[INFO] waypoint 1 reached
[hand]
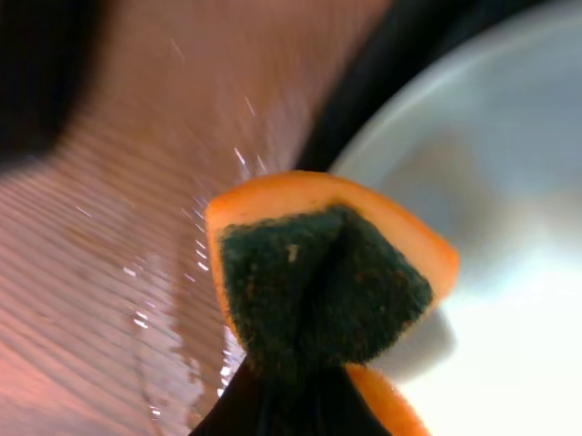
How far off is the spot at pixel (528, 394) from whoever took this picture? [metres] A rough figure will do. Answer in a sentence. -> The spot at pixel (528, 394) appears at a camera distance of 0.12 m.
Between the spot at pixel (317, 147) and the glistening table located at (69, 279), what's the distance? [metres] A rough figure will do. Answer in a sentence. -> distance from the spot at pixel (317, 147) to the glistening table located at (69, 279) is roughly 0.11 m
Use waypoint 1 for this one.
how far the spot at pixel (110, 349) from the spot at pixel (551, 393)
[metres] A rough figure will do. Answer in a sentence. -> The 3D distance between the spot at pixel (110, 349) and the spot at pixel (551, 393) comes to 0.15 m.
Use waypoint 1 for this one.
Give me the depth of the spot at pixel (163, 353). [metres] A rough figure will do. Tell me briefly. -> The depth of the spot at pixel (163, 353) is 0.15 m.
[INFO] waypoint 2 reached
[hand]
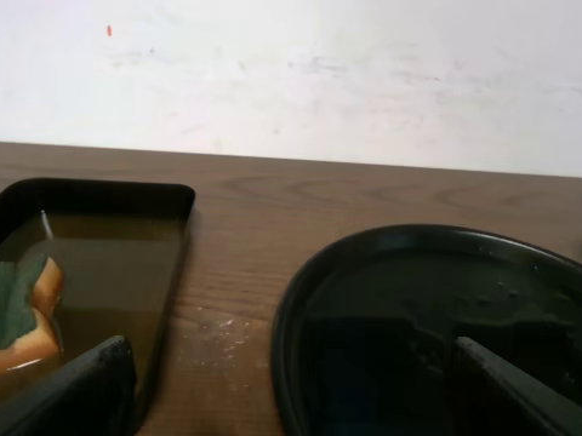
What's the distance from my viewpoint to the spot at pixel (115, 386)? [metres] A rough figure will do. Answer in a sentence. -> In camera coordinates, the spot at pixel (115, 386) has a depth of 0.09 m.
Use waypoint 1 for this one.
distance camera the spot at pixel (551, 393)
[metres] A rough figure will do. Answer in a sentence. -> Looking through the camera, the spot at pixel (551, 393) is about 0.12 m away.
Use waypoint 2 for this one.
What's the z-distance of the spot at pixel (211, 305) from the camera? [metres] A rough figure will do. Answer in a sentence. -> Along the camera's viewing axis, the spot at pixel (211, 305) is 0.33 m out.
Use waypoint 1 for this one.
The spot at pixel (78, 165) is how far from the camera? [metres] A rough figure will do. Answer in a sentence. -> The spot at pixel (78, 165) is at a depth of 0.14 m.
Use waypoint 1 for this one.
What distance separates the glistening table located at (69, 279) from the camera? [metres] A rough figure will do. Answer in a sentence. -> Relative to the camera, the glistening table located at (69, 279) sits at a depth of 0.15 m.
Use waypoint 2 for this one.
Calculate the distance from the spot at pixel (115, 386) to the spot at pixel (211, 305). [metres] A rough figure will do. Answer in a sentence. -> Measured point to point, the spot at pixel (115, 386) and the spot at pixel (211, 305) are 0.25 m apart.
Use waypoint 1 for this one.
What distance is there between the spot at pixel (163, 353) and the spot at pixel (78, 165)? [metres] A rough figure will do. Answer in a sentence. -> A straight line from the spot at pixel (163, 353) to the spot at pixel (78, 165) would be 0.08 m long.
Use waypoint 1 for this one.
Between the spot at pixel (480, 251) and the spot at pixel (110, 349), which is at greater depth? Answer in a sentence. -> Between the spot at pixel (480, 251) and the spot at pixel (110, 349), the object deeper in the scene is the spot at pixel (110, 349).
